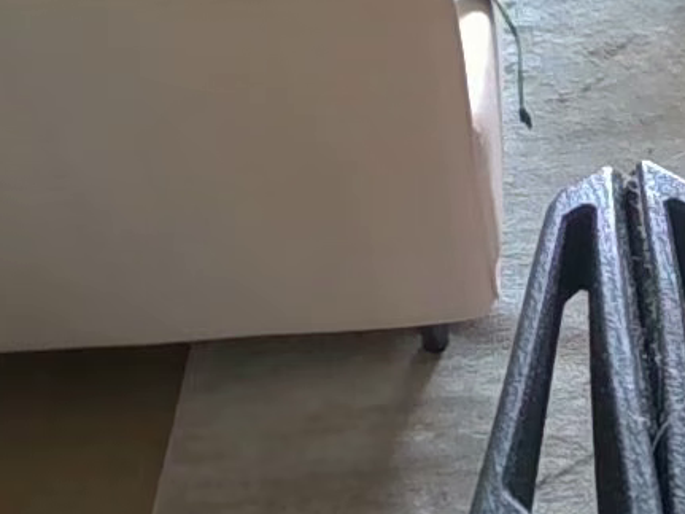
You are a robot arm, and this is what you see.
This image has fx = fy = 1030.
The camera is separated from point (280, 460) by 1.32 metres.
The distance separating point (345, 268) and point (119, 404) is roughly 0.44 metres.
Measured point to point, point (239, 360) and point (280, 460) are 0.17 metres apart.
The distance of point (396, 447) from point (210, 404) is about 0.26 metres.
Looking at point (345, 268) and point (239, 360), the camera sits closer to point (345, 268).
